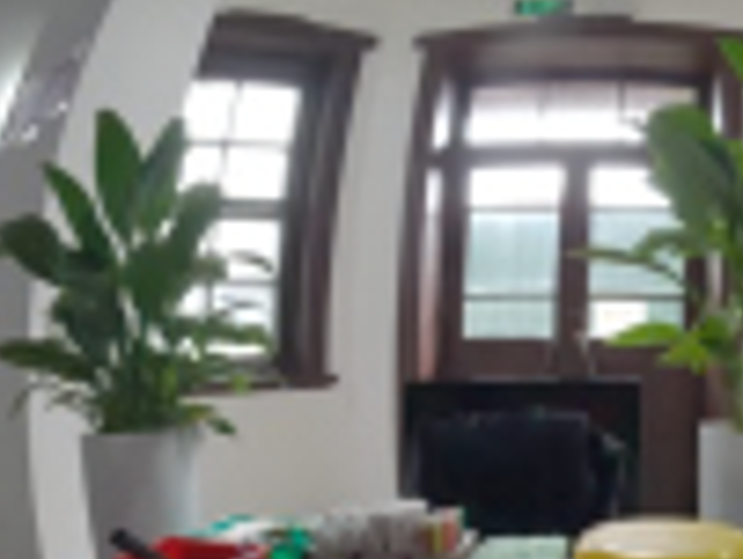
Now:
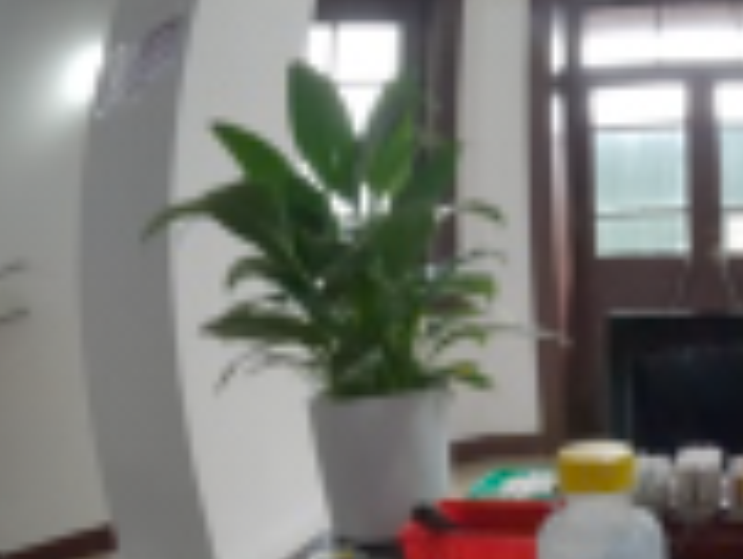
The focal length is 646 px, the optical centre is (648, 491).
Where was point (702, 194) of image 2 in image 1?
[571, 279]
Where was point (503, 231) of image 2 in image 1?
[377, 304]
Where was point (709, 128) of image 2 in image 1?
[584, 211]
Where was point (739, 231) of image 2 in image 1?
[605, 317]
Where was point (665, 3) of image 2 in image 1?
[554, 82]
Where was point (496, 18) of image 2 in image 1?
[388, 88]
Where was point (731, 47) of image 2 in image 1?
[613, 129]
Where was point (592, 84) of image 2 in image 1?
[472, 162]
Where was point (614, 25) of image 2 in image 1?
[501, 103]
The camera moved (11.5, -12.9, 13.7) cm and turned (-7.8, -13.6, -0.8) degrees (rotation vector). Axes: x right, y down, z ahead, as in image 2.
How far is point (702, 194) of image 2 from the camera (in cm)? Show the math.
In image 1: (571, 279)
Lens distortion: too large to triangulate
Depth ≈ 426.0 cm
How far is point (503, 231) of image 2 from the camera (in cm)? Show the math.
In image 1: (377, 304)
Lens distortion: too large to triangulate
Depth ≈ 438.3 cm
